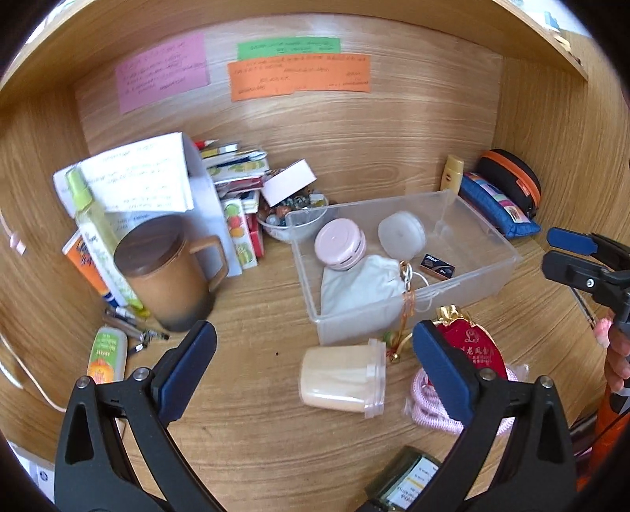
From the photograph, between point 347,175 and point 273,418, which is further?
point 347,175

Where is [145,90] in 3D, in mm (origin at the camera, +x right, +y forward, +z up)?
(-246, 223, 238)

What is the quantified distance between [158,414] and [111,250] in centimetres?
24.4

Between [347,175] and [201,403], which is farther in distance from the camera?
[347,175]

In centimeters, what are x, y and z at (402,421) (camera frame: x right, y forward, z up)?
(8.1, 17.6, -15.4)

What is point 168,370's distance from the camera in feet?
0.218

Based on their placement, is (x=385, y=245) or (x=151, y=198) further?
(x=385, y=245)

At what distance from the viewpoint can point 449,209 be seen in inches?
13.45

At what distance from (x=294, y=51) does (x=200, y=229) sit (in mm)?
279

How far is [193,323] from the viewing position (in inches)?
10.00

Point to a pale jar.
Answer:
(343, 380)

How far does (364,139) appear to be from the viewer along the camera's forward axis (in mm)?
366

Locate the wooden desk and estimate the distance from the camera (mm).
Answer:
(252, 425), 180 mm

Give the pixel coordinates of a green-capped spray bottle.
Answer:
(95, 236)

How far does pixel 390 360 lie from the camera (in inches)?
8.86

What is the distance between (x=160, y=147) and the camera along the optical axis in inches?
6.07

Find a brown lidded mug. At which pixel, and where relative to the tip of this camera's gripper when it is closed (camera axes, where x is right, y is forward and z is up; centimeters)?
[169, 272], offset (-14.2, 7.5, 1.8)

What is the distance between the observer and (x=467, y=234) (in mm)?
311

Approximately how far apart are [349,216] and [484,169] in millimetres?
332

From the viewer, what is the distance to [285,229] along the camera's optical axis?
1.046ft

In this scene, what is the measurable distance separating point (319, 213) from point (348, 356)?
0.623 ft
